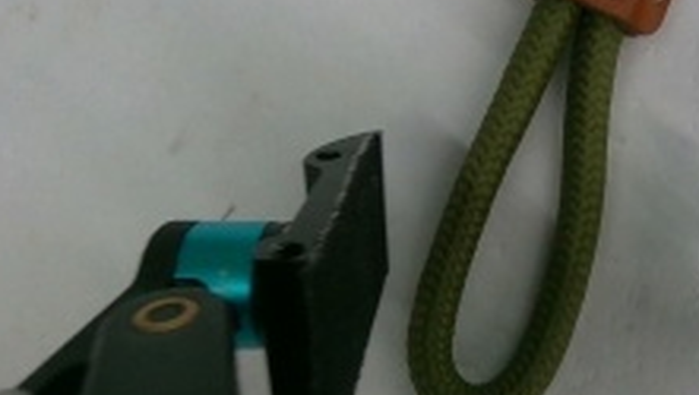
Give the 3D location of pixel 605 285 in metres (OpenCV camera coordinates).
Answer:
(0.042, 0.015, 0.108)

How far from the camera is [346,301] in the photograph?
7.9cm

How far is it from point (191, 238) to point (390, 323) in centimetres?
4.6

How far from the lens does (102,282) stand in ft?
0.418

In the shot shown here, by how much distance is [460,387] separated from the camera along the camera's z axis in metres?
0.108

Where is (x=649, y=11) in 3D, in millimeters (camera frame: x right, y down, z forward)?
(45, -28, 96)

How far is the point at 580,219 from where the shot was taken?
0.337 feet

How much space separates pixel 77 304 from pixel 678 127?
106 millimetres

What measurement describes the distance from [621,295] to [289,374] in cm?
6.1

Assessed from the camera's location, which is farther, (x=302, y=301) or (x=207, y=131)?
(x=207, y=131)

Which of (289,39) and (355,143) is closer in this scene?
(355,143)

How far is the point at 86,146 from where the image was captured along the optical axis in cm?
12.7

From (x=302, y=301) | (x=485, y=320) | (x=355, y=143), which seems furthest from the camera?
(x=485, y=320)

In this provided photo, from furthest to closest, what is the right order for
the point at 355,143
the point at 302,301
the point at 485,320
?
the point at 485,320
the point at 355,143
the point at 302,301

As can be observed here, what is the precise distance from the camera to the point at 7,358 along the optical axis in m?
0.132

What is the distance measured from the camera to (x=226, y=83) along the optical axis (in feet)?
0.398

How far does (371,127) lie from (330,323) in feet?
0.160

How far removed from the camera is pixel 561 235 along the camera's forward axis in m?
0.105

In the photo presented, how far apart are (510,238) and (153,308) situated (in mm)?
61

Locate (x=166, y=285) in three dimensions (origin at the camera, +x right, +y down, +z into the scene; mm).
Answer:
(-19, 9, 77)

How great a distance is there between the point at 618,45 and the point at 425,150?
0.035 metres

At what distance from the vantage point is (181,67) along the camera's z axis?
12.3cm
